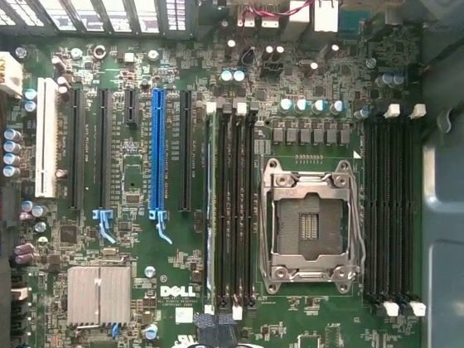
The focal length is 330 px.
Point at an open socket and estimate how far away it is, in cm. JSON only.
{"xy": [311, 224], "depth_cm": 25.3}
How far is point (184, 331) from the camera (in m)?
0.25
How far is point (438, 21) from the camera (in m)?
0.22
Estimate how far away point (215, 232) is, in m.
0.25
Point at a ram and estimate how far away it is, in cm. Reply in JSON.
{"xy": [210, 207], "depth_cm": 24.6}
